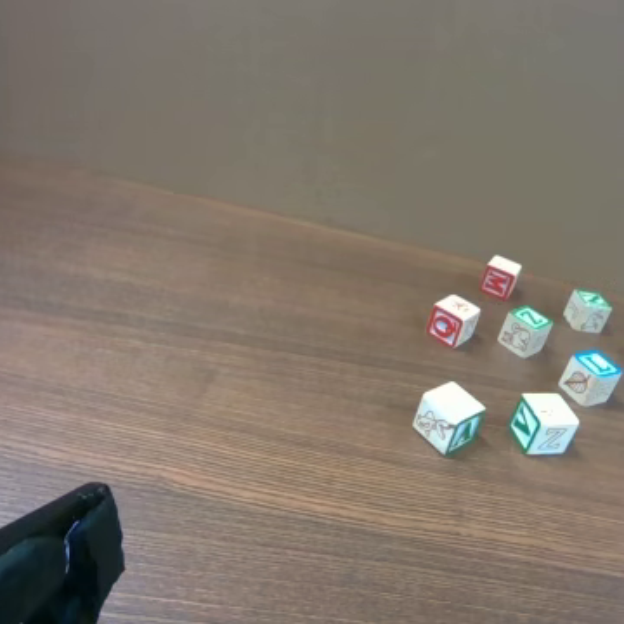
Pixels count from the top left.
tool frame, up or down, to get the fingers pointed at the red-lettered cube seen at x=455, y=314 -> In the gripper's own frame, pointing straight at the red-lettered cube seen at x=455, y=314 requires the gripper to move down.
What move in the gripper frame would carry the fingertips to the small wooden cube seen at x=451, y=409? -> You'd move 34 mm to the right, 135 mm down and 217 mm forward.
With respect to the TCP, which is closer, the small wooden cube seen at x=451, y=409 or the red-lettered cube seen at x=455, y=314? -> Closest is the small wooden cube.
